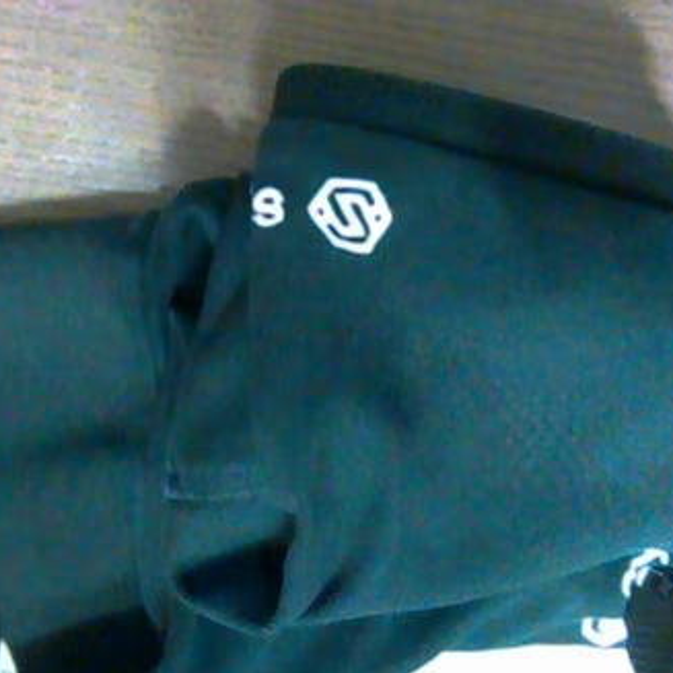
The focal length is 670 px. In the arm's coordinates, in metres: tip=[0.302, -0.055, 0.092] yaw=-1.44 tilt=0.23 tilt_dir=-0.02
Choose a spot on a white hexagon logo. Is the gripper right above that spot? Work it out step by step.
White hexagon logo: at (346, 206)
Where the gripper would land: (301, 475)
Offset right in the picture ≈ 0.009 m
Offset up in the picture ≈ 0.056 m
Picture right, in the arm's axes = (cos(yaw), sin(yaw)) = (cos(-1.44), sin(-1.44)) = (0.130, -0.991)
Picture up, in the arm's axes = (-sin(yaw), cos(yaw)) = (0.991, 0.130)
Move = offset right × picture right + offset up × picture up = 0.009 × (0.130, -0.991) + 0.056 × (0.991, 0.130) = (0.057, -0.002) m
Target = tip + move = (0.302, -0.055) + (0.057, -0.002) = (0.359, -0.057) m
Length of the move = √(0.057² + (-0.002)²) = 0.057 m
Lined up (within 0.02 m)? 0.057 ≥ 0.02, so no
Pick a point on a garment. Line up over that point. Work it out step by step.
Garment: at (357, 400)
Where the gripper would land: (301, 475)
Offset right in the picture ≈ 0.011 m
Offset up in the picture ≈ 0.016 m
Picture right, in the arm's axes = (cos(yaw), sin(yaw)) = (cos(-1.44), sin(-1.44)) = (0.130, -0.991)
Picture up, in the arm's axes = (-sin(yaw), cos(yaw)) = (0.991, 0.130)
Move = offset right × picture right + offset up × picture up = 0.011 × (0.130, -0.991) + 0.016 × (0.991, 0.130) = (0.017, -0.009) m
Target = tip + move = (0.302, -0.055) + (0.017, -0.009) = (0.319, -0.064) m
Length of the move = √(0.017² + (-0.009)²) = 0.019 m
Lined up to begin with (within 0.02 m)? 0.019 < 0.02, so yes
